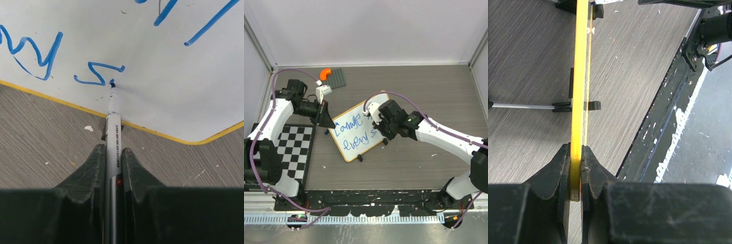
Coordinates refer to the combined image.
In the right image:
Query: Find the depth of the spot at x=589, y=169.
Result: The spot at x=589, y=169 sits 9.8 cm from the camera.
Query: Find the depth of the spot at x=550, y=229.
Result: The spot at x=550, y=229 sits 6.1 cm from the camera.
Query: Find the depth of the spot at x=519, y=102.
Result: The spot at x=519, y=102 sits 27.1 cm from the camera.
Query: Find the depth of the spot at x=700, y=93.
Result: The spot at x=700, y=93 sits 59.7 cm from the camera.
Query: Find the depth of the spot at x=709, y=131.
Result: The spot at x=709, y=131 sits 64.5 cm from the camera.
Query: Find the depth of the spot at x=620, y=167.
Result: The spot at x=620, y=167 sits 41.6 cm from the camera.
